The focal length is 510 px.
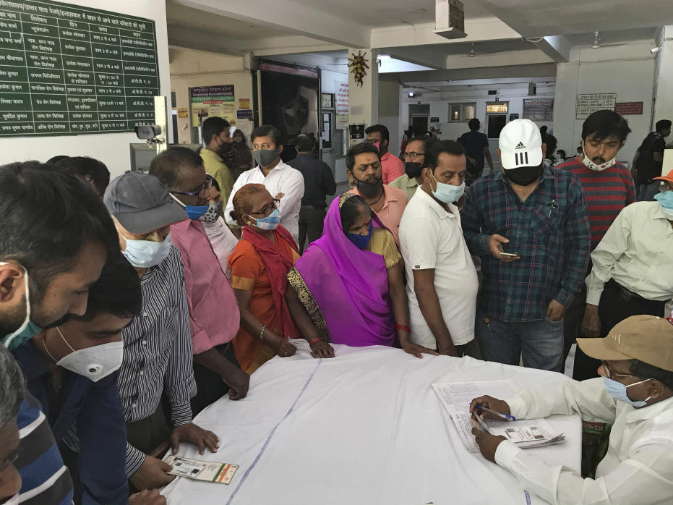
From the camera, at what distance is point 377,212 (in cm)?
338

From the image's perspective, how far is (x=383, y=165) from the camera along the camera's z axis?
5.30m

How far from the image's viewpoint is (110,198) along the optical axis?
1.55m

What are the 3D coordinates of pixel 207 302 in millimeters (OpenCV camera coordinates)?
(-496, 194, 1986)

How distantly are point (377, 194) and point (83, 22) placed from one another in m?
2.41

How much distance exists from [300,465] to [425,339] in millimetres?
1122

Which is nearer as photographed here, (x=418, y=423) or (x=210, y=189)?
(x=418, y=423)

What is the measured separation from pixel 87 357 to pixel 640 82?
11.8 metres

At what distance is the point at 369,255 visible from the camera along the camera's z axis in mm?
2500

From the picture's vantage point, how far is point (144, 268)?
62.7 inches

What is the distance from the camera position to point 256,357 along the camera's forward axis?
95.5 inches

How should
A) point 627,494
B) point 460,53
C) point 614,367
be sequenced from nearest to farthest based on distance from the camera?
point 627,494 → point 614,367 → point 460,53

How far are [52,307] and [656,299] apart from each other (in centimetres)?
262

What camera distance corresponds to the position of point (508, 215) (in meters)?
2.41

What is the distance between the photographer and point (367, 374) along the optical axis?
2.12 metres

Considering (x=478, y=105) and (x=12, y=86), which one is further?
(x=478, y=105)

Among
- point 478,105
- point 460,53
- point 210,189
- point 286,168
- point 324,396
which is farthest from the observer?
point 478,105

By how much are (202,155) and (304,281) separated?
2.27 meters

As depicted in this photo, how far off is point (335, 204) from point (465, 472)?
4.64 feet

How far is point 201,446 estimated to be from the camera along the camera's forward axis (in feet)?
5.39

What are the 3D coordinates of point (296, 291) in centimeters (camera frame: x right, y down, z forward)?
(-19, 19, 246)

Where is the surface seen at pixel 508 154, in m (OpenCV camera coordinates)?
(0.79, -0.45, 2.35)

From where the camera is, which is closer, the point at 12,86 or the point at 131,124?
the point at 12,86
